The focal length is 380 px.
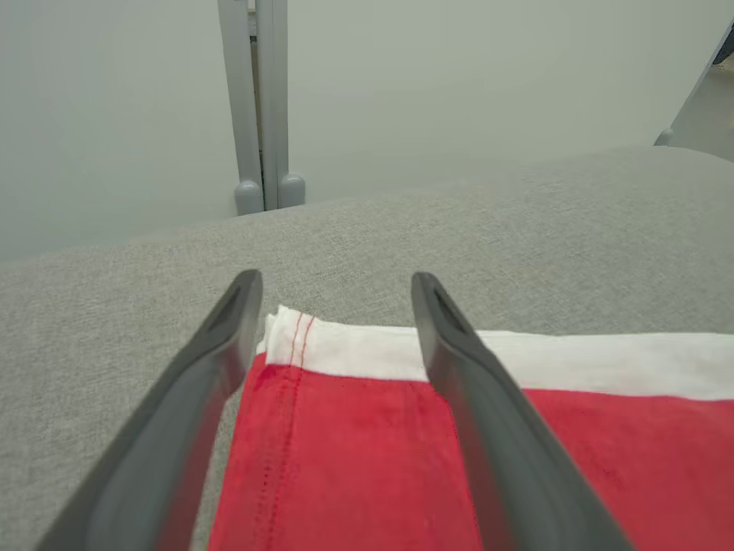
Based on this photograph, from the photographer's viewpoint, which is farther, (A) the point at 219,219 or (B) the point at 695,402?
(A) the point at 219,219

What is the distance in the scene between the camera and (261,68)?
0.449m

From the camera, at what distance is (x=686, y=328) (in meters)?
0.209

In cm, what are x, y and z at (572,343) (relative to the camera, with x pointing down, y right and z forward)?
(3.0, 9.2, 17.8)

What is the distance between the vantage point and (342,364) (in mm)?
156

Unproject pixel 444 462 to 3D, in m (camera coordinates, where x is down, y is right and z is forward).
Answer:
(0.063, 0.026, 0.131)

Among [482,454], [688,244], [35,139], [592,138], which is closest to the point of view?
[482,454]

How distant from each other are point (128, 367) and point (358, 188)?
0.527m

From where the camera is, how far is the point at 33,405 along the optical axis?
0.432 feet

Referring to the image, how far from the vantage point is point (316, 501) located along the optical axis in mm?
118

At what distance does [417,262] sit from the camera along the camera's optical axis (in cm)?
22.6

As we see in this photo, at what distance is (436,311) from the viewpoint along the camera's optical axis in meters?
0.088

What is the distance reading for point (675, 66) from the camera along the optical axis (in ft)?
2.610

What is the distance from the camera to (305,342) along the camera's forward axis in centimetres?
16.1

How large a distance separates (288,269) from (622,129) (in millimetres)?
941

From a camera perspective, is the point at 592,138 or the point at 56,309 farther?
the point at 592,138

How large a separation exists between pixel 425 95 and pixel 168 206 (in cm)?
41.8

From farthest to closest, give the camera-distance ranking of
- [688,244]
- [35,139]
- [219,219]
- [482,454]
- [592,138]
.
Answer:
[592,138] > [219,219] > [35,139] > [688,244] > [482,454]

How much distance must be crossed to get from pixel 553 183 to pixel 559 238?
102 mm

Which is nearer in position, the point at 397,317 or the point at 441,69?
the point at 397,317

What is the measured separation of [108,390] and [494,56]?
661mm

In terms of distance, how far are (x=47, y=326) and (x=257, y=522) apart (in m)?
0.138

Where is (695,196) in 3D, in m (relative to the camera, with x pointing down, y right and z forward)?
(-0.070, 0.291, 0.350)
